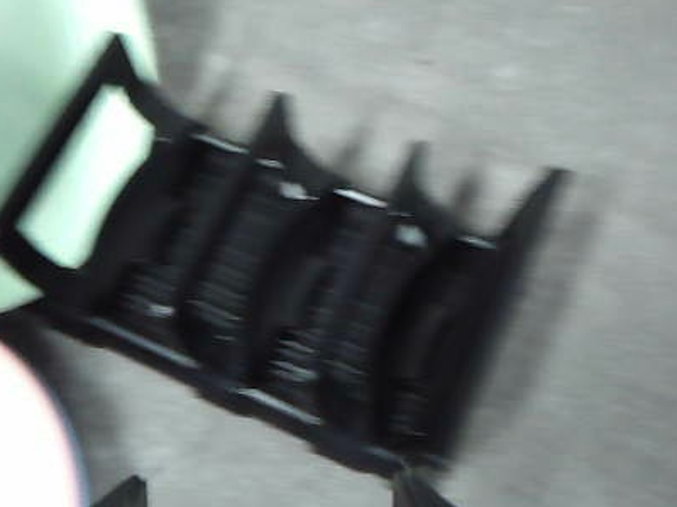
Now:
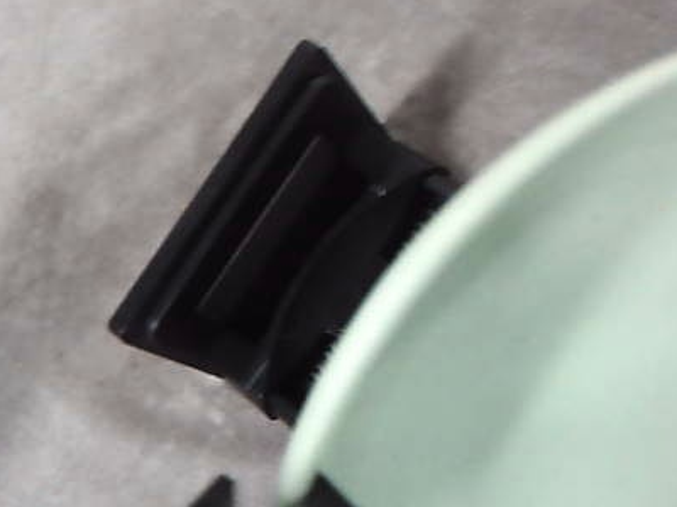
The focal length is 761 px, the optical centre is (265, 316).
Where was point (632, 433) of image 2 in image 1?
out of view
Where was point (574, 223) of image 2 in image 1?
out of view
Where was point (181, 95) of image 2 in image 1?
out of view
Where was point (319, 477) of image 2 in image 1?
on the gripper
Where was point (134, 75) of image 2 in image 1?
out of view
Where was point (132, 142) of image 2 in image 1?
out of view
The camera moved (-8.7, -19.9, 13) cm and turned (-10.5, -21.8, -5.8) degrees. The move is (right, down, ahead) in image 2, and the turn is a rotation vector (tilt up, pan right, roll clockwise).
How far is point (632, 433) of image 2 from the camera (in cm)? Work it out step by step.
In image 1: out of view, so can't triangulate
Estimated depth ≈ 16.8 cm
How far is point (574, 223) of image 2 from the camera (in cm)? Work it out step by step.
In image 1: out of view, so can't triangulate
Estimated depth ≈ 14.3 cm
